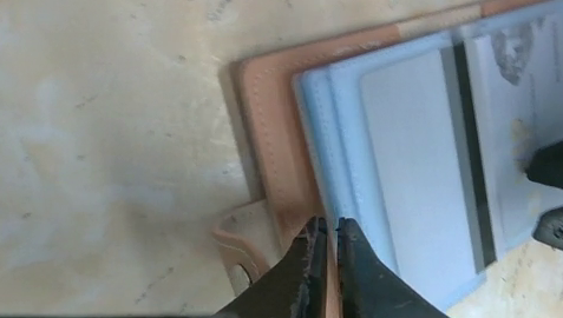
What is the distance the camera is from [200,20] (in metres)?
0.143

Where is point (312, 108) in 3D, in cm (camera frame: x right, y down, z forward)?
(0.9, -1.5, 15.0)

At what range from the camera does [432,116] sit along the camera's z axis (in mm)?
169

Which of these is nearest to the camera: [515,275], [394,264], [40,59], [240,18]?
[40,59]

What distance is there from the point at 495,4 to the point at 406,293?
14.6 centimetres

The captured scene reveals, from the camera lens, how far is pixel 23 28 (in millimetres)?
125

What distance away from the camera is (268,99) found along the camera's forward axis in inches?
5.90

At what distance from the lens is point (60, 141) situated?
0.431ft

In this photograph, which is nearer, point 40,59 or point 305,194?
point 40,59

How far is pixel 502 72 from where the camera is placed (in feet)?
0.607

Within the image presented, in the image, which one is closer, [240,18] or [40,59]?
[40,59]

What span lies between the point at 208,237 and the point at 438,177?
0.080 metres

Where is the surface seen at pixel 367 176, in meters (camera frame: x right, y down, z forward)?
(0.027, 0.005, 0.159)

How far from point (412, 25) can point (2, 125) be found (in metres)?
0.128

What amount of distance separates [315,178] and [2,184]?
0.270 ft

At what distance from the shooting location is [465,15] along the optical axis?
18.6cm

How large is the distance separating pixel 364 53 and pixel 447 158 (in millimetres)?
48

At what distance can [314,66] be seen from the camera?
0.512ft

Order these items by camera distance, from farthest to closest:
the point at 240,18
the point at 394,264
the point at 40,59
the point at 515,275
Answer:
the point at 515,275 → the point at 394,264 → the point at 240,18 → the point at 40,59

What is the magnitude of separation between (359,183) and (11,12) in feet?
0.334

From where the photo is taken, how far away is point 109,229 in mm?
139

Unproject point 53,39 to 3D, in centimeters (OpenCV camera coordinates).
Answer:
(-5.4, -2.9, 12.8)

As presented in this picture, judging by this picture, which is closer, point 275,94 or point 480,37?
point 275,94
